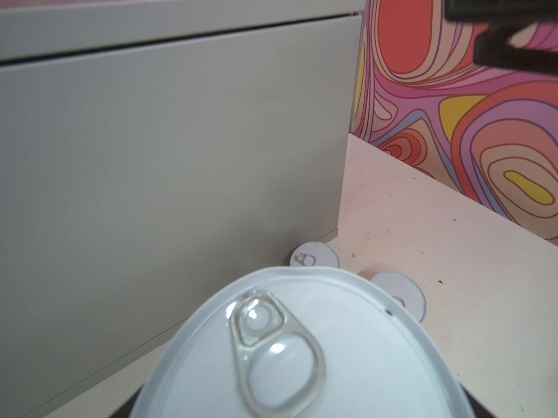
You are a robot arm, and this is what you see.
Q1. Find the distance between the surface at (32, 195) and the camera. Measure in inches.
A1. 7.2 in

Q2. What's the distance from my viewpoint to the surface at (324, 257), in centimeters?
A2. 35.4 cm

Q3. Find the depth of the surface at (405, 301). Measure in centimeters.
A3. 29.3 cm

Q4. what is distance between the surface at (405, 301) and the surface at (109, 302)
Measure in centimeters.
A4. 34.8 cm

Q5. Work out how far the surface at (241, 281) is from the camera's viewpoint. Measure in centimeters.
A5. 8.4 cm

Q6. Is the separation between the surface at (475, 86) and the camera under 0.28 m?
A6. no

